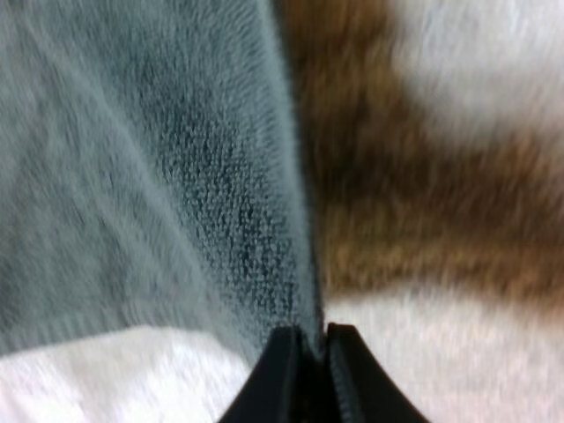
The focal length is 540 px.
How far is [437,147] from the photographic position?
0.14 metres

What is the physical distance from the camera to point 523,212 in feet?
0.45

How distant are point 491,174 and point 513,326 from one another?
45 millimetres

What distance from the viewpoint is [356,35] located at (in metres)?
0.14

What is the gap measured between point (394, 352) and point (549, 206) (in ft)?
0.23

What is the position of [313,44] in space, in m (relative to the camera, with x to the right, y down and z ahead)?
(0.007, -0.048, 0.148)

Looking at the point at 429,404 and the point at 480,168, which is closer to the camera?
the point at 480,168

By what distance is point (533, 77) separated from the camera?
0.406 feet

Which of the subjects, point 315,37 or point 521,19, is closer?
point 521,19

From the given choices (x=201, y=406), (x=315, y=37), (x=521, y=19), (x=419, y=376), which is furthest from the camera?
(x=201, y=406)

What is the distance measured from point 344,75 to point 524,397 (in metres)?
0.11

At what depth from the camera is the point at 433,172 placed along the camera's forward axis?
144mm

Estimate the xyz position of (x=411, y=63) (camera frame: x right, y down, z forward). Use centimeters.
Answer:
(3.1, -3.9, 13.6)

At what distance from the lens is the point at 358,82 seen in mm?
146

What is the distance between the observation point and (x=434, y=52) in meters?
0.13

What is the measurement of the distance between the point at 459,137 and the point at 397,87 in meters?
0.02

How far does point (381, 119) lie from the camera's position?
0.475 ft

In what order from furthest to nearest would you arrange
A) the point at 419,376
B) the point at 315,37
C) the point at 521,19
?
the point at 419,376, the point at 315,37, the point at 521,19

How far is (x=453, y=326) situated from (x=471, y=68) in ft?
0.25

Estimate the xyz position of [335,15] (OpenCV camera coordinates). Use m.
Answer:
(0.012, -0.054, 0.143)

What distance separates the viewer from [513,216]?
138mm

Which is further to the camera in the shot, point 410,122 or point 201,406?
point 201,406
